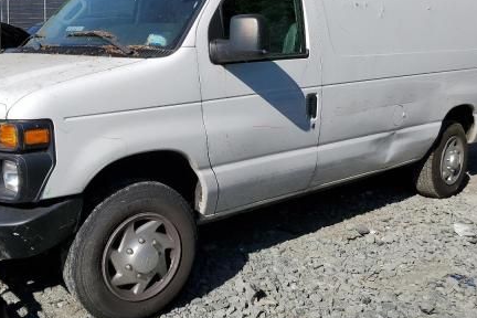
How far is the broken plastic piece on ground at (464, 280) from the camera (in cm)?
399.2
